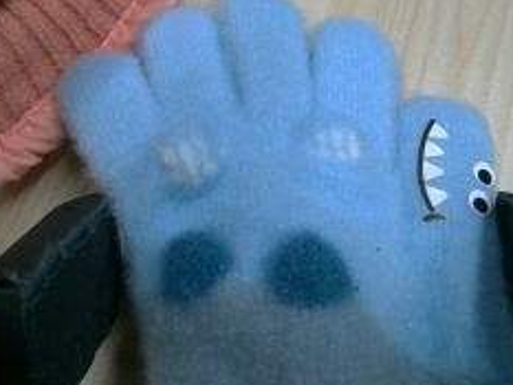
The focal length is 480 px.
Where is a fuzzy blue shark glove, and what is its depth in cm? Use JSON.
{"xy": [298, 188], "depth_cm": 8.3}
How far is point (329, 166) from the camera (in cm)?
8.5
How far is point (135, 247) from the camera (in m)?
0.082
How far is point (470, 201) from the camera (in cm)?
9.3
